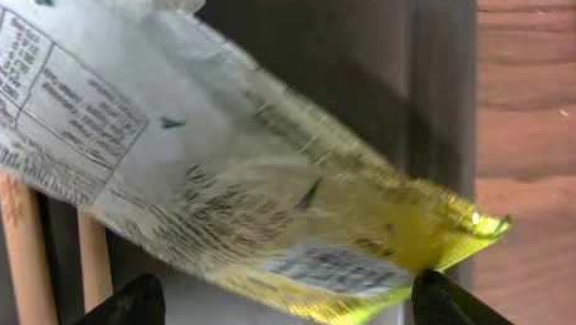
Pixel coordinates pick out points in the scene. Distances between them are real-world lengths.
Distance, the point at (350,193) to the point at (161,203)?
approximately 37 mm
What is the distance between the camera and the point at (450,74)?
approximately 136 mm
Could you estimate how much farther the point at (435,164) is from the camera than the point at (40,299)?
approximately 33 mm
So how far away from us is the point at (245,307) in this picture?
approximately 118 mm
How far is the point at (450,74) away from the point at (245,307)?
approximately 99 mm
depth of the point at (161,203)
approximately 81 mm
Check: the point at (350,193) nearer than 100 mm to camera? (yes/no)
yes
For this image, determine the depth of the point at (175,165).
approximately 77 mm
